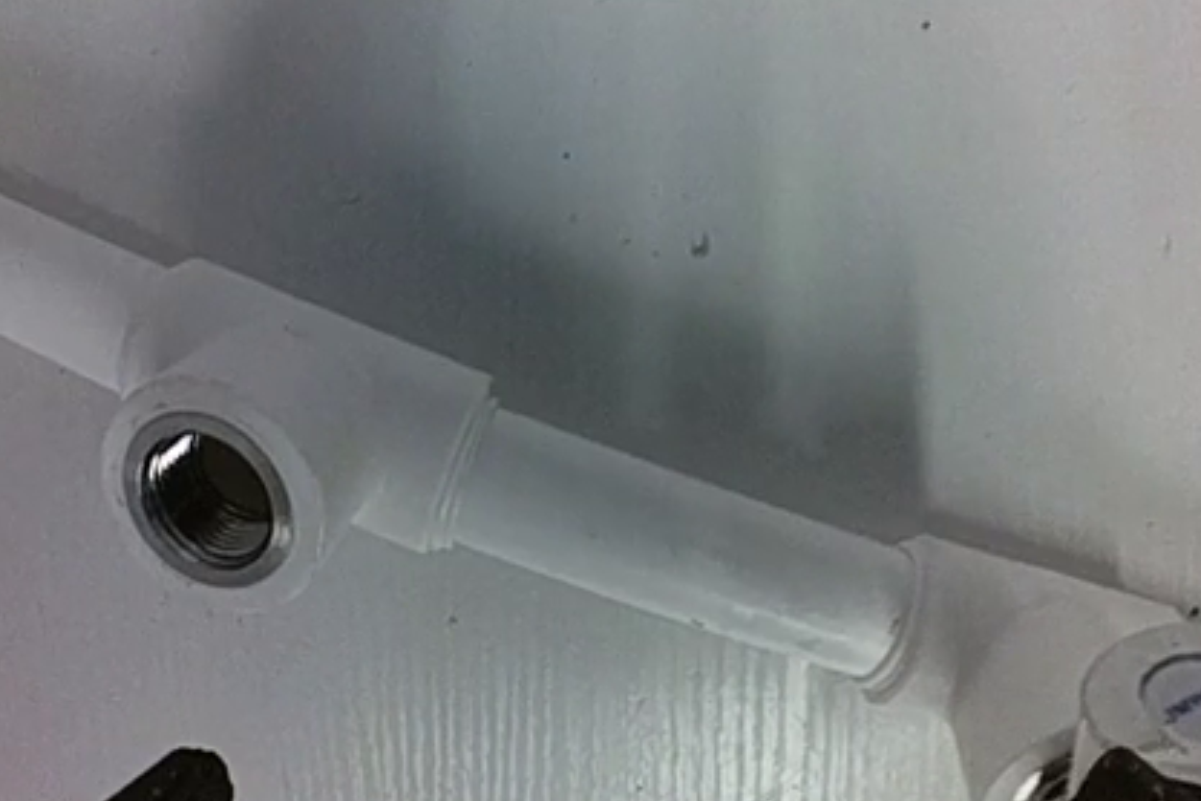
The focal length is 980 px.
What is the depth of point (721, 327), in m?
0.196
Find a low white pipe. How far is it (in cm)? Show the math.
Location: (560, 505)
Edge pixels: (466, 472), (898, 624)
Apparent size = √((898 - 466)² + (624 - 472)²) = 458 px
Physical size ≈ 8.1 cm
Distance = focal length × physical size / apparent size = 980 × 8.1 / 458 = 17.3 cm
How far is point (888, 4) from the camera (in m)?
0.205
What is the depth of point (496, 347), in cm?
19.3
